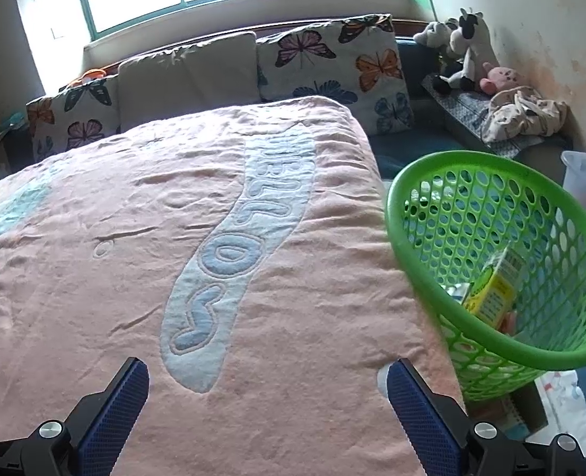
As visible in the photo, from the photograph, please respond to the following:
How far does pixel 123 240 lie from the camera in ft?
1.00

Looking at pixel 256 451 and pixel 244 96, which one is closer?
pixel 256 451

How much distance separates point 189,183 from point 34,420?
12.04 inches

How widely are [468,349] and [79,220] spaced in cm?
44.3

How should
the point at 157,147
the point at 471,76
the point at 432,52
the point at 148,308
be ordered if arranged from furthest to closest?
the point at 432,52 → the point at 471,76 → the point at 157,147 → the point at 148,308

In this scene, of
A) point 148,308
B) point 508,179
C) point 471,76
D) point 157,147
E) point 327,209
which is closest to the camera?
point 148,308

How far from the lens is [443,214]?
38.3 centimetres

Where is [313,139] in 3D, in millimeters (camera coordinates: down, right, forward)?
(-134, 29, 432)

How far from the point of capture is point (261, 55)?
42.76 inches

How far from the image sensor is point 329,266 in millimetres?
247

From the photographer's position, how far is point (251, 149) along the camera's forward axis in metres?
0.43

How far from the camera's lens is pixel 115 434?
0.07 meters

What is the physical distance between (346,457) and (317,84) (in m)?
1.19

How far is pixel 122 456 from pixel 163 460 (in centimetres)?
2.8

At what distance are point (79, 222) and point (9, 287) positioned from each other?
124 mm

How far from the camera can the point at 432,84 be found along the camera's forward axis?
115.2 centimetres

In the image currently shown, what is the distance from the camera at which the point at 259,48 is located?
1078 mm

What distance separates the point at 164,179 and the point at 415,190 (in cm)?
30.2

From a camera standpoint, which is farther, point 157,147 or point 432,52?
point 432,52

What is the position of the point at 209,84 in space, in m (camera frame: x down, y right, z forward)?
(-0.583, -0.298, 1.103)

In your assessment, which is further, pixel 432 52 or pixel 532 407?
pixel 432 52

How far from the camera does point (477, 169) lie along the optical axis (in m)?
0.35

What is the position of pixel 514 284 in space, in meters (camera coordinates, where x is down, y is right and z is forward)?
(0.048, 0.269, 0.326)
